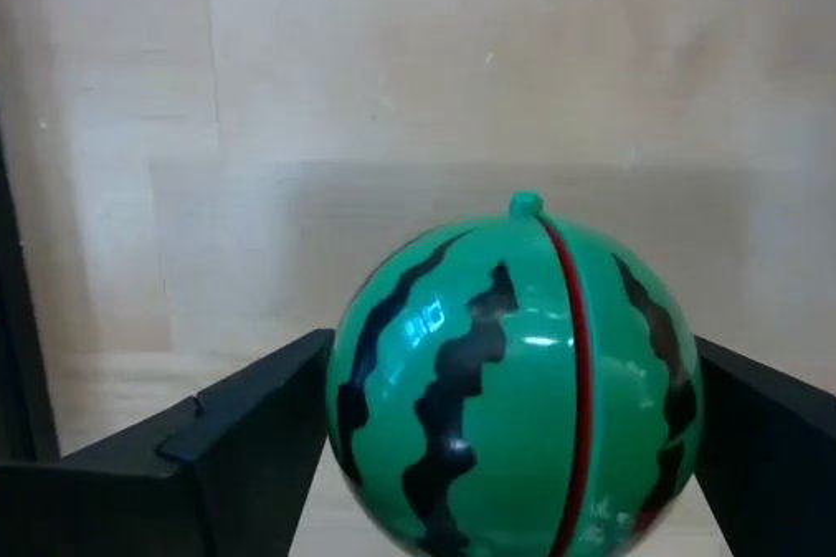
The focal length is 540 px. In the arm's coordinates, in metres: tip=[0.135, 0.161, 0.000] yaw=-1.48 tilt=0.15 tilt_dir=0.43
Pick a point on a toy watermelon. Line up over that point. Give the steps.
Toy watermelon: at (516, 382)
Where the gripper would land: (511, 358)
Offset right in the picture ≈ -0.001 m
Offset up in the picture ≈ 0.012 m, after correcting for the viewing angle (in raw pixels, the point is below the landing spot)
Picture right, in the arm's axes = (cos(yaw), sin(yaw)) = (cos(-1.48), sin(-1.48)) = (0.091, -0.996)
Picture up, in the arm's axes = (-sin(yaw), cos(yaw)) = (0.996, 0.091)
Move = offset right × picture right + offset up × picture up = -0.001 × (0.091, -0.996) + 0.012 × (0.996, 0.091) = (0.012, 0.002) m
New position = tip + move = (0.135, 0.161) + (0.012, 0.002) = (0.147, 0.163) m
Distance to move = √(0.012² + 0.002²) = 0.012 m
Already lined up (within 0.02 m)? 0.012 < 0.02, so yes
